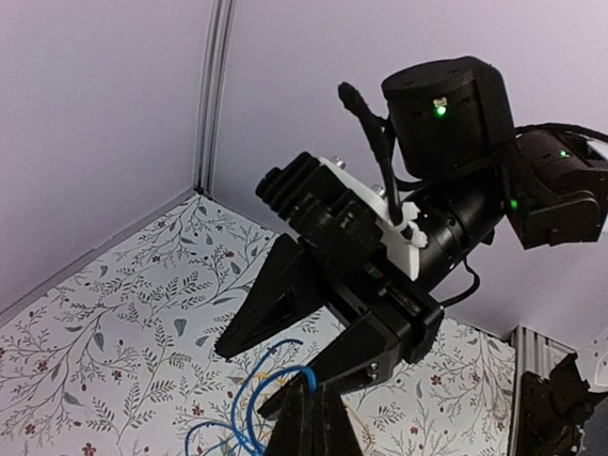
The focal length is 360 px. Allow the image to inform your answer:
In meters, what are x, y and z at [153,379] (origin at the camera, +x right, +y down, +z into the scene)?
(-0.191, 0.192, 0.407)

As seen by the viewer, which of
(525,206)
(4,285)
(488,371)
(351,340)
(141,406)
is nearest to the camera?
(351,340)

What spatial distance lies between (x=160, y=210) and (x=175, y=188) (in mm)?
66

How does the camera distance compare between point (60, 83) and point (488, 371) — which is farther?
point (488, 371)

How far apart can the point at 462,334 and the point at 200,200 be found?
56.9cm

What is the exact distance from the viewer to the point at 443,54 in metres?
0.476

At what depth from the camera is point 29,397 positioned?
1.079 feet

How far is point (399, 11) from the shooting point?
1.542ft

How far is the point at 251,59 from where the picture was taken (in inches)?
24.15

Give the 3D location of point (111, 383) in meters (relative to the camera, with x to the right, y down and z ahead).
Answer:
(-0.241, 0.195, 0.384)

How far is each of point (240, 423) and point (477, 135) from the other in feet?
1.288

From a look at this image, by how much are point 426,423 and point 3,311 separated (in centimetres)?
63.7

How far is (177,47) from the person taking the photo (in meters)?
0.540

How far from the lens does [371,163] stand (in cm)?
61.3

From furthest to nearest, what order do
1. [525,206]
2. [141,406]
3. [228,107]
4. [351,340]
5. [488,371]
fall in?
[228,107], [488,371], [141,406], [525,206], [351,340]

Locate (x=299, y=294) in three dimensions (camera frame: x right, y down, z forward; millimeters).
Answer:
(-3, 40, 218)

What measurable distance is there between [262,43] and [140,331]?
51.4 centimetres

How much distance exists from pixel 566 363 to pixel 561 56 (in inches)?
17.12

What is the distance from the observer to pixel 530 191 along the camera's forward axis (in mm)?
189

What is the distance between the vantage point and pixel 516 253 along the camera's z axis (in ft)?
1.847

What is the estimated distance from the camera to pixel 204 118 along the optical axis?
2.276 ft

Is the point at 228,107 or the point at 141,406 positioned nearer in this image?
the point at 141,406

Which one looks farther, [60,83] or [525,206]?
[60,83]
